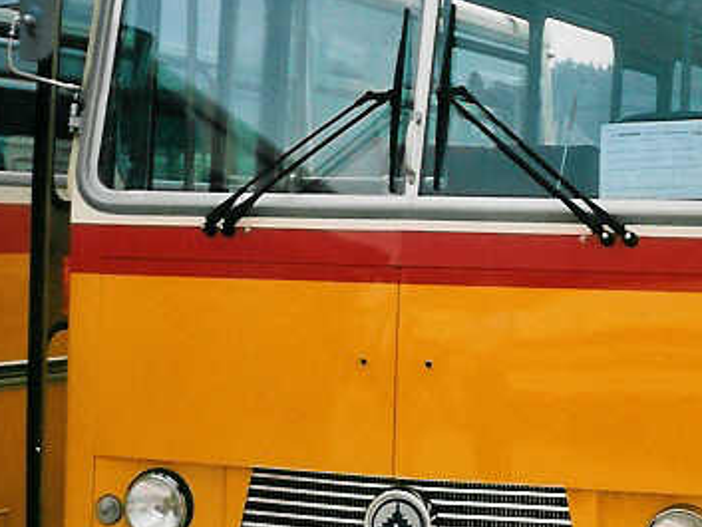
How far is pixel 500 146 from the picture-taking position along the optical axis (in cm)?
479

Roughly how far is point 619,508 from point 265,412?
3.30 ft

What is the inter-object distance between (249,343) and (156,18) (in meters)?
1.05

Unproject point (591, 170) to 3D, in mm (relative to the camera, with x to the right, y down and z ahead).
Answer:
(639, -249, 4744)

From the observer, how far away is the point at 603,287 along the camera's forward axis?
461 centimetres

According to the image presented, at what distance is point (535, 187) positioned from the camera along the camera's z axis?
4.73 meters

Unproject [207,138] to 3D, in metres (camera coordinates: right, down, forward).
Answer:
(-0.41, -0.36, 5.18)

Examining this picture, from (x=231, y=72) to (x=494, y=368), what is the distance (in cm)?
119

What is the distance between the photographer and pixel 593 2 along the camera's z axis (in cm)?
477

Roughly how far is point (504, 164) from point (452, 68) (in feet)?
0.97

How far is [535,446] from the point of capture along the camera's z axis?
183 inches

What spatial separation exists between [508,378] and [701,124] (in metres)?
0.84

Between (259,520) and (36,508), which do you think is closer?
(259,520)

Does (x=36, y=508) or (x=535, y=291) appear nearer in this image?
(x=535, y=291)

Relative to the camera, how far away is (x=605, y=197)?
4693mm

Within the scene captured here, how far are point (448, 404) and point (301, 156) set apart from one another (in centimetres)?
83

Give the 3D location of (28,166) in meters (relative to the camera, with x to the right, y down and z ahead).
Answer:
(-1.19, -0.36, 6.83)

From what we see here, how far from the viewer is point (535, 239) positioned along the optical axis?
468 cm

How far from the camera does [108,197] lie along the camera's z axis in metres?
5.28

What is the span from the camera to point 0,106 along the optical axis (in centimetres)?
675
